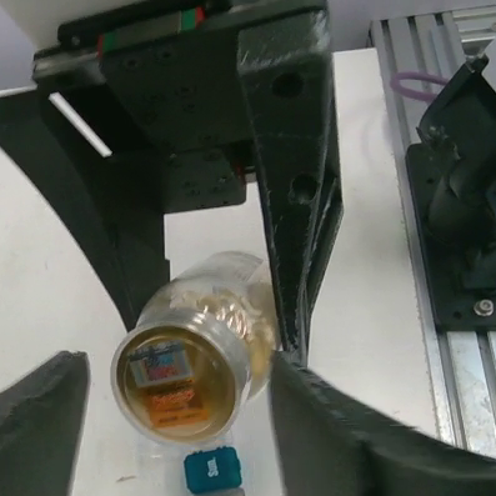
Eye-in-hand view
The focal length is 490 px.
How long is the blue cube, in cm? Answer in a sentence.
I'd say 4.0 centimeters.
The blue cube — how wide is it in reality, in cm? Tell me briefly.
Roughly 2.7 centimeters.
Now determine: the bottle or the blue cube, which is farther from the camera? Tell me briefly.
Farther: the blue cube
